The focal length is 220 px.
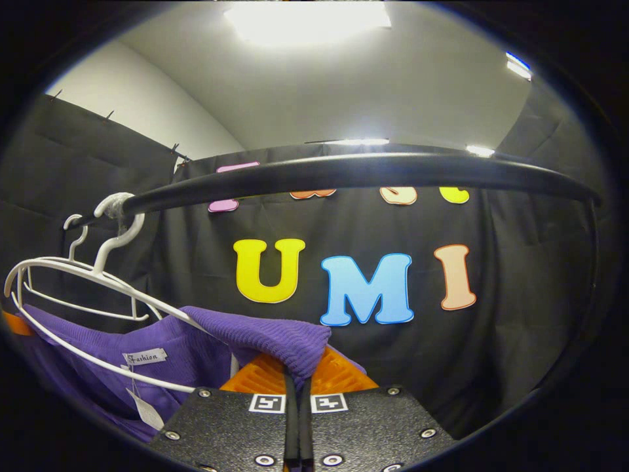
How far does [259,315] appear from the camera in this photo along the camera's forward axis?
0.73m

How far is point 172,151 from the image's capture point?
1.07 meters

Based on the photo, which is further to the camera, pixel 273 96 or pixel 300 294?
pixel 273 96

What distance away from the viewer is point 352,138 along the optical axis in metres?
2.62

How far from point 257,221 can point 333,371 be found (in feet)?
2.83

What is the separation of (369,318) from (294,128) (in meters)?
2.69

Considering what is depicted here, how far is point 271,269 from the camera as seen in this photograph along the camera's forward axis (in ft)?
2.65

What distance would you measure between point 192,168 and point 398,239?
1.20 metres

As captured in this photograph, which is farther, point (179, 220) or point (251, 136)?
point (251, 136)

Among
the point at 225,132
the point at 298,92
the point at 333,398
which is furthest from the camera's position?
the point at 225,132

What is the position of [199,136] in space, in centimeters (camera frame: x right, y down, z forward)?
(-121.6, -124.0, 178.4)

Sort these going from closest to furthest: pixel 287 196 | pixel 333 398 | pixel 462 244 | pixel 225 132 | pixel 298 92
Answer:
pixel 333 398, pixel 462 244, pixel 287 196, pixel 298 92, pixel 225 132

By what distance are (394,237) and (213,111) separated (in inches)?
104.11

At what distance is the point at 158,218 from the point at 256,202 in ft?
1.96

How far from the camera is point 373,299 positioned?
69.3 centimetres

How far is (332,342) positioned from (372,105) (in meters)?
2.63

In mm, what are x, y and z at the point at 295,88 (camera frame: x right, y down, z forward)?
(-168, -1831, 1754)

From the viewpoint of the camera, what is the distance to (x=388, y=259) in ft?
2.46

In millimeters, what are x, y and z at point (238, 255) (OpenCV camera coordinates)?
(-323, 93, 843)

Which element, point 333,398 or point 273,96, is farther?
point 273,96

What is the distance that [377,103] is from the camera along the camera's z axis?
192.9cm

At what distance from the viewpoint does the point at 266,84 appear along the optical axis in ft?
5.44

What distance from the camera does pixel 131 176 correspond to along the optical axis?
777 mm
